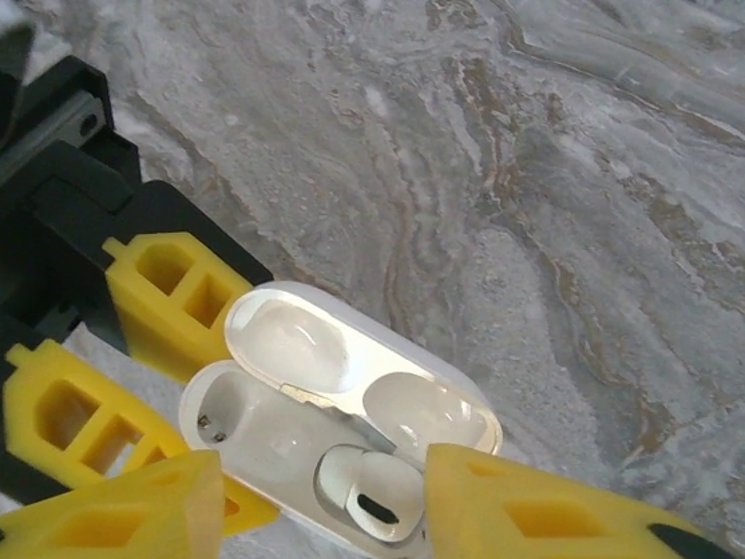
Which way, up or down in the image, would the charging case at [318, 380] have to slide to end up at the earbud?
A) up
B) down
B) down
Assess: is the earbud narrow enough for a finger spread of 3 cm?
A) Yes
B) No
A) Yes
